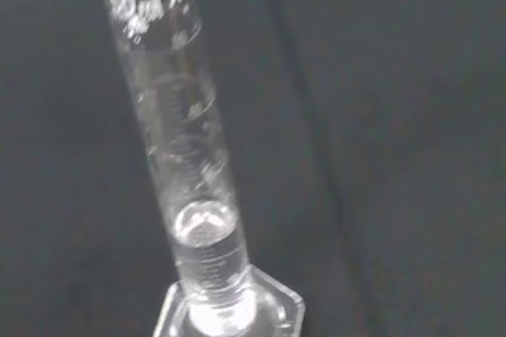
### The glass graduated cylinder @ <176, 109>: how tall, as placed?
Approx. 14.7 centimetres.

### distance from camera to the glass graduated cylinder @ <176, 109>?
Approx. 29.8 centimetres.

